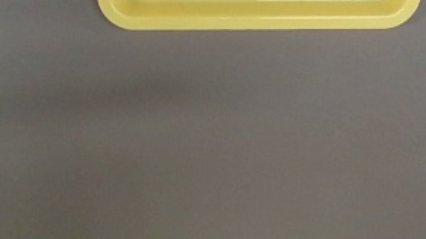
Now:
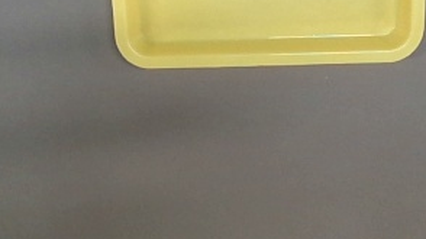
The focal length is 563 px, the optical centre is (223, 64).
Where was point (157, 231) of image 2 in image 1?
[139, 197]
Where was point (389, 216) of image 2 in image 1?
[376, 186]
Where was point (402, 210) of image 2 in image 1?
[390, 180]
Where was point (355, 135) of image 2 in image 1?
[346, 103]
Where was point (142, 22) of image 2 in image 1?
out of view
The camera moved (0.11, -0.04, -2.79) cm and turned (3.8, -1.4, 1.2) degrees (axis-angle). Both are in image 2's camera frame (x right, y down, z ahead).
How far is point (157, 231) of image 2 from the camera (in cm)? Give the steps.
Same point in image 1: (139, 197)
Lens distortion: small
Without the rotation = (139, 197) rotated by (-3.8, 1.4, -1.2) degrees = (155, 238)
Parallax in y = 238 - 231 = 7 px, too small to triangulate
Depth ≈ 69.4 cm
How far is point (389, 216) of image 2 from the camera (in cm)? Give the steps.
Same point in image 1: (376, 186)
Lens distortion: small
Without the rotation = (376, 186) rotated by (-3.8, 1.4, -1.2) degrees = (397, 223)
Parallax in x = 397 - 389 = 8 px, too small to triangulate
Depth ≈ 67.4 cm
